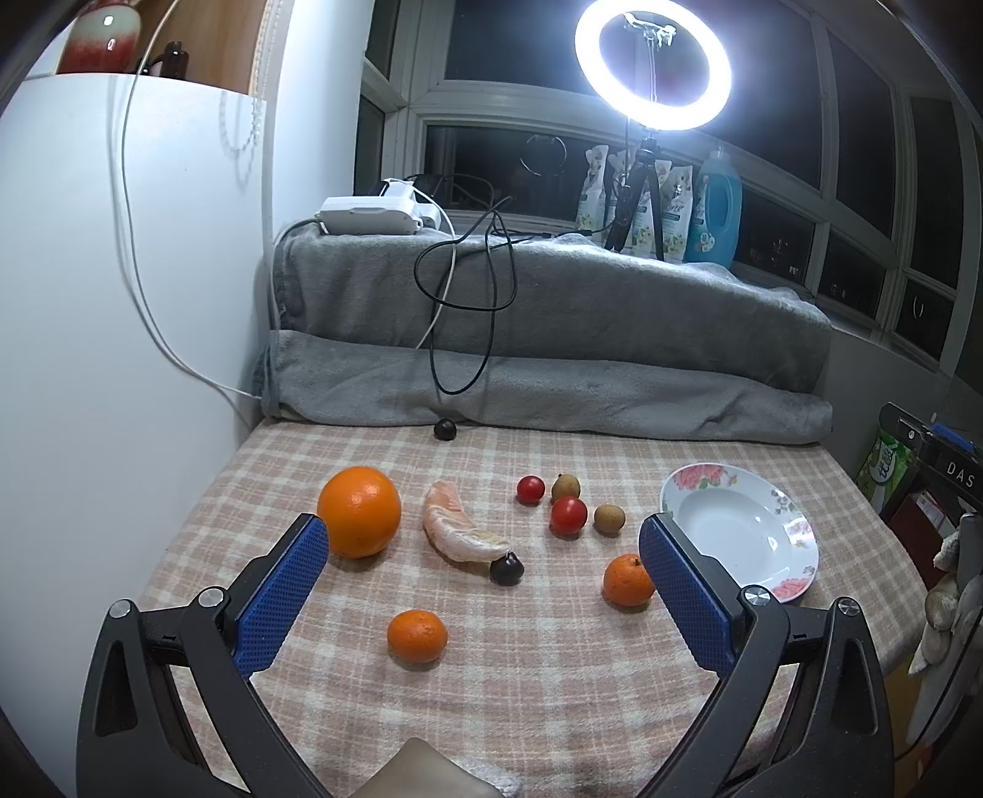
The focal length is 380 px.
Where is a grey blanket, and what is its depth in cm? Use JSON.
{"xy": [606, 342], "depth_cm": 43.8}
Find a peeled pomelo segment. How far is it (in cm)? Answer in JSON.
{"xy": [455, 536], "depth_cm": 26.2}
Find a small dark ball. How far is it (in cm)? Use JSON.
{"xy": [445, 430], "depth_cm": 40.4}
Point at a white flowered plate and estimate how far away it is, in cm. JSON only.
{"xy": [735, 516], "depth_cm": 31.0}
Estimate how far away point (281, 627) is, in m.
0.070
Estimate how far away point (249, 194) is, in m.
0.318
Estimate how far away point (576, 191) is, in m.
1.028
